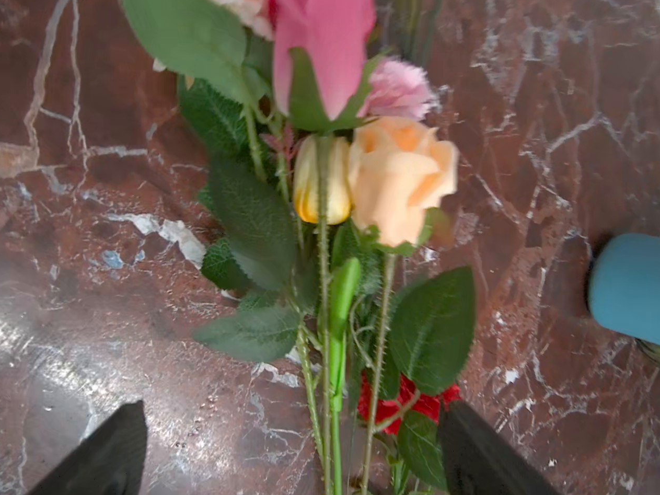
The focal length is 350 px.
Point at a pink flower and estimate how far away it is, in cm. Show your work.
Position in the image: (320, 7)
Edge pixels: (273, 28), (366, 38)
Size in pixels = √((366 − 273)² + (38 − 28)²) = 94 px
Actual size ≈ 3.6 cm
Distance from the camera = focal length × actual size ÷ size in pixels = 350 × 3.6 ÷ 94 = 13.4 cm
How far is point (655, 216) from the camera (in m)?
0.419
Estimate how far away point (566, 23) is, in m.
0.300
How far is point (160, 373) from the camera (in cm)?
19.9
